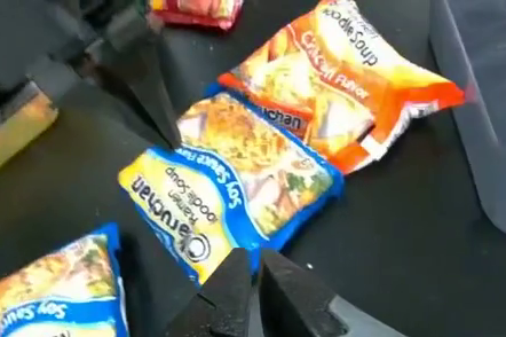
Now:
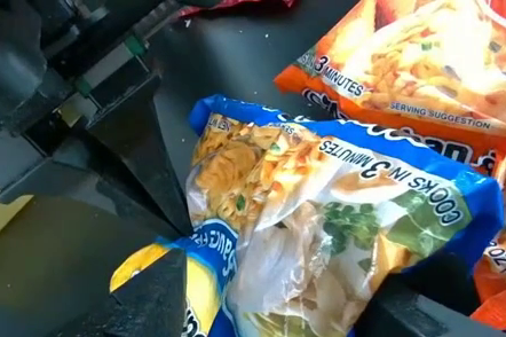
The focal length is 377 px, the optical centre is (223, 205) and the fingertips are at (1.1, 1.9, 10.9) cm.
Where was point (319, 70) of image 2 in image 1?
[241, 77]
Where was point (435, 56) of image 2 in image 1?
[289, 79]
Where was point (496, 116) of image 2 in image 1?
[308, 107]
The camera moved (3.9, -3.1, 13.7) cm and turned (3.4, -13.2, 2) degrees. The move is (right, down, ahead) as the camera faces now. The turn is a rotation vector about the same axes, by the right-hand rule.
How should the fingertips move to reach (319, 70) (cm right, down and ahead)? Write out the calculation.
In image 1: (241, 77)
Lens distortion: small
With the camera's turn undone = (241, 77) rotated by (-3.4, 13.2, -2) degrees = (325, 95)
Parallax in y = 95 - 70 = 25 px
Pixels from centre = 95 - 205 = -110 px
Depth = (focal length · move down - pixels from centre · move ahead) / parallax = (377 · (-3.1) - (-110) · 13.7) / 25 = (-1168.7 - (-1507)) / 25 = 338.3 / 25 = 13.5 cm
Right of the camera = (x - centre x) · depth / focal length = (319 - 223) · 13.5 / 377 = 3.4 cm
Down from the camera = (y - centre y) · depth / focal length = (70 - 205) · 13.5 / 377 = -4.8 cm
Offset = (right, down, depth) - fingertips = (3.4, -4.8, 13.5) - (1.1, 1.9, 10.9) = (2.3, -6.7, 2.6) cm
Between the fingers? no
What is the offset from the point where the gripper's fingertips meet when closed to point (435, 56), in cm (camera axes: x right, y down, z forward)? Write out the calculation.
In image 1: (289, 79)
Lens distortion: small
With the camera's turn undone = (289, 79) rotated by (-3.4, 13.2, -2) degrees = (377, 92)
Parallax in x = 377 - 435 = -58 px
Pixels from centre = 377 - 223 = 154 px
Depth = (focal length · move right - pixels from centre · move ahead) / parallax = (377 · 3.9 - 154 · 13.7) / (-58) = (1470.3 - 2109.8) / (-58) = -639.5 / (-58) = 11.0 cm
Right of the camera = (x - centre x) · depth / focal length = (435 - 223) · 11.0 / 377 = 6.2 cm
Down from the camera = (y - centre y) · depth / focal length = (56 - 205) · 11.0 / 377 = -4.3 cm
Offset = (right, down, depth) - fingertips = (6.2, -4.3, 11.0) - (1.1, 1.9, 10.9) = (5.1, -6.2, 0.1) cm
Between the fingers? no
